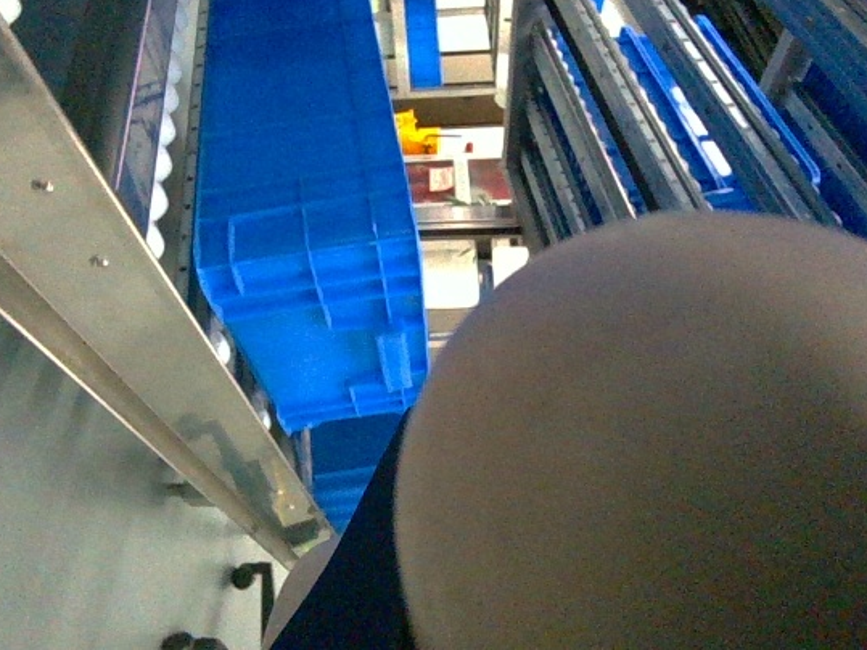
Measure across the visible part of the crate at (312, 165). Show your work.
Physical size ≈ 15.5 cm
Endpoints: (198, 185), (399, 150)
Size in pixels = sqrt((399 - 198)^2 + (185 - 150)^2) = 204 px
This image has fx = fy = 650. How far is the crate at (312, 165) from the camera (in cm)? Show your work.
Distance from the camera = focal length * physical size / size in pixels = 650 * 15.5 / 204 = 49.4 cm
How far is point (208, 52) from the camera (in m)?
0.605
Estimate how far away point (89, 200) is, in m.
0.292
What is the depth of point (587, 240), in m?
0.082
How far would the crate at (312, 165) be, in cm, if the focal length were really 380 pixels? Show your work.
Distance from the camera = focal length * physical size / size in pixels = 380 * 15.5 / 204 = 28.9 cm
